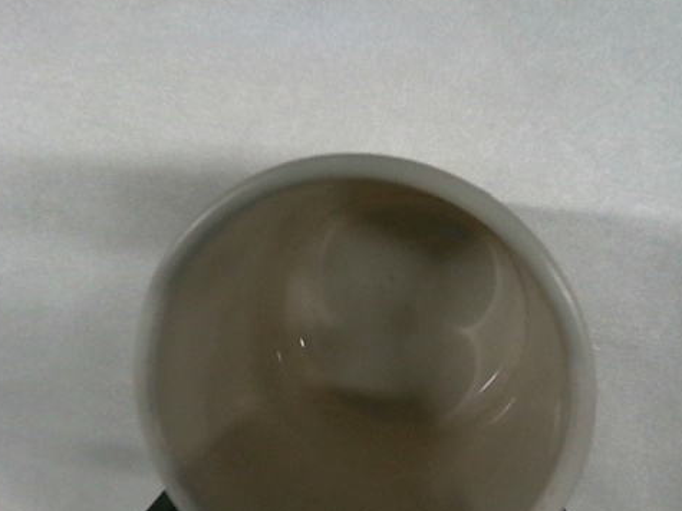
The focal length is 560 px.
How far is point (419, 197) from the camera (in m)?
0.168
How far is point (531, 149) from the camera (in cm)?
17.7
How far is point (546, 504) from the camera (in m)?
0.111
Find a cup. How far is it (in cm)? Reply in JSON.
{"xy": [366, 375], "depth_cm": 18.1}
